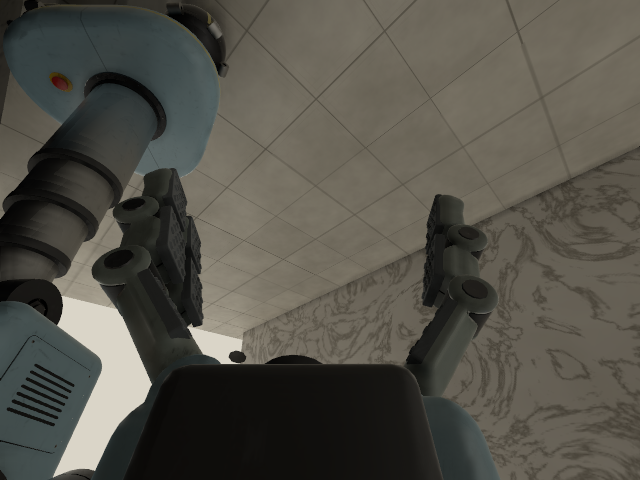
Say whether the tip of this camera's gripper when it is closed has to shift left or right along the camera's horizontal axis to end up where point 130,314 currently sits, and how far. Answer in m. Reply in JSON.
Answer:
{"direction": "left", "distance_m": 0.045}

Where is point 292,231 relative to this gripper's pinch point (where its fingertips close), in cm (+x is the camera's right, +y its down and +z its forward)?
(-15.4, -3.4, 153.1)

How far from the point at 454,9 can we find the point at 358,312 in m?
1.66

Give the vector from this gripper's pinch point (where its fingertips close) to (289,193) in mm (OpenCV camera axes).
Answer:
(-146, -214, 1292)

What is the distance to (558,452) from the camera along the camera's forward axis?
1.08m

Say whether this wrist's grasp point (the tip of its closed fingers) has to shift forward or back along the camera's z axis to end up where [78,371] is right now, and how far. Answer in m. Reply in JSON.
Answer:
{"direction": "forward", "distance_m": 0.278}

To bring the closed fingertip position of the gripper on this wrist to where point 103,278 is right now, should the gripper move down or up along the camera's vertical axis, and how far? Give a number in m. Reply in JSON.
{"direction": "down", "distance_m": 0.026}

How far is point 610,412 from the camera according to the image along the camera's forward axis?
103.1 centimetres

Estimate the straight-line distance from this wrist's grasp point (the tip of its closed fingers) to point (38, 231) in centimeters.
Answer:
58.4

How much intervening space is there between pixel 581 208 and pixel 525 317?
1.869 ft

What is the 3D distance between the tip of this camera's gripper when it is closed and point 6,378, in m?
0.42

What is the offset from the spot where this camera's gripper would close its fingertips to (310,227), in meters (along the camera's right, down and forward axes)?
(-0.049, -0.056, 1.508)

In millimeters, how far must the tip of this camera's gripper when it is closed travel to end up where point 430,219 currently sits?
58

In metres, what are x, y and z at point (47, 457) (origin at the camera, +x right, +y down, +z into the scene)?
(-0.349, 0.279, 0.373)

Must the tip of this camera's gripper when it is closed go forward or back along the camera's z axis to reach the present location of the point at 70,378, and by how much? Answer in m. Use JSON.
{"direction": "forward", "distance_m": 0.264}

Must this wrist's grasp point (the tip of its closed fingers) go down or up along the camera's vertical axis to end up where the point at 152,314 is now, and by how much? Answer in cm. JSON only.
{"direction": "down", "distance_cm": 3.3}

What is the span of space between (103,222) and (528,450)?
2.21 metres

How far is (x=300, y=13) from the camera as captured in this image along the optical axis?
0.86 meters

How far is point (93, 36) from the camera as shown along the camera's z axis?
2.188ft

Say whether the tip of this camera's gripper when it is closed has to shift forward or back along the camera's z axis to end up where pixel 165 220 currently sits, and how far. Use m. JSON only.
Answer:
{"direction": "back", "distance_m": 0.045}
